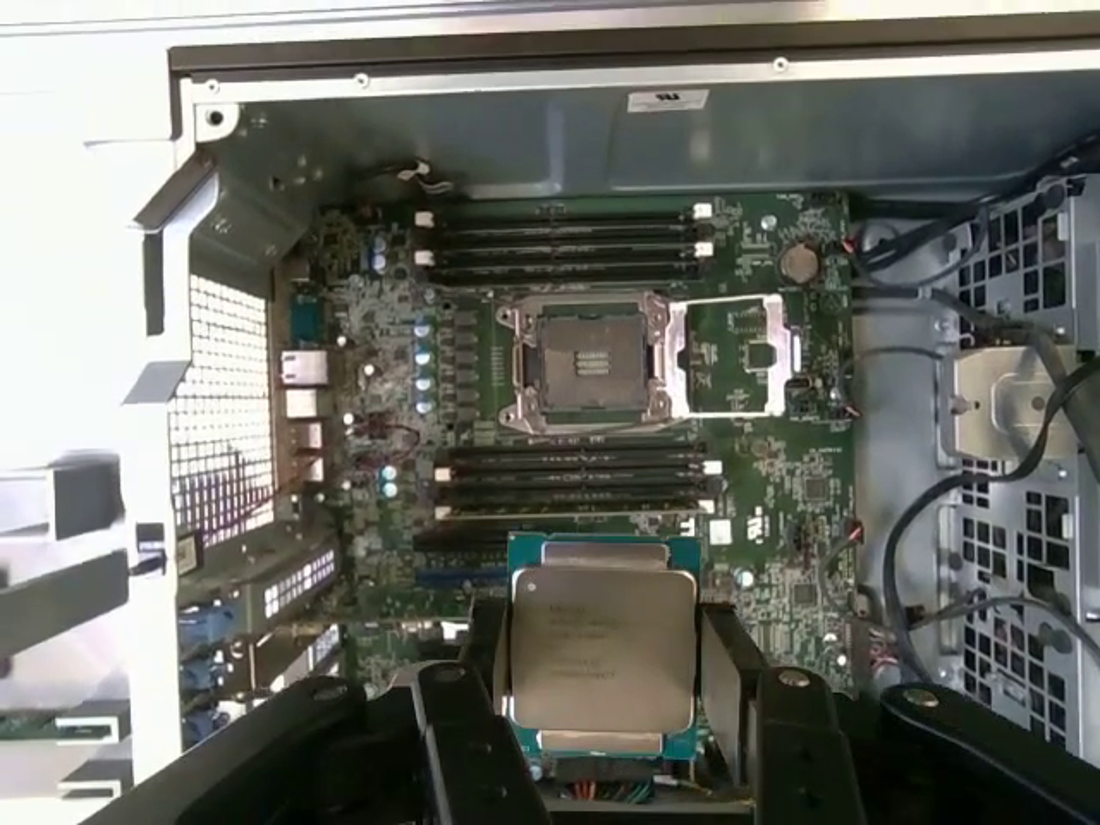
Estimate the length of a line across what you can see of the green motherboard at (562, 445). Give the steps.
Real span ≈ 28.3 cm
Opposite edges: (339, 450), (851, 439)
Span in pixels = √((851 - 339)² + (450 - 439)²) = 512 px
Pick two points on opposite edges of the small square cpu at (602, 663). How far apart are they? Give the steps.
Real span ≈ 5.0 cm
Opposite edges: (601, 754), (604, 537)
Span in pixels = √((604 - 601)² + (754 - 537)²) = 217 px
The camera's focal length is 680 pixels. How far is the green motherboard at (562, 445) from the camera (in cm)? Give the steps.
Distance = focal length × real span / span in pixels = 680 × 28.3 / 512 = 37.6 cm
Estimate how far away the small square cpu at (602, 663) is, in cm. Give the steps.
Distance = focal length × real span / span in pixels = 680 × 5.0 / 217 = 15.7 cm
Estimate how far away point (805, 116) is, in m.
0.277
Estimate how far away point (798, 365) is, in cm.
33.6
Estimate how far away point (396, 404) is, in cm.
37.4
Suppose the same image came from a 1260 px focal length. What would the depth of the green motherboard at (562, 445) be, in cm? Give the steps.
Distance = focal length × real span / span in pixels = 1260 × 28.3 / 512 = 69.6 cm
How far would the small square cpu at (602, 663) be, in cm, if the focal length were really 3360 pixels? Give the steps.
Distance = focal length × real span / span in pixels = 3360 × 5.0 / 217 = 77.4 cm
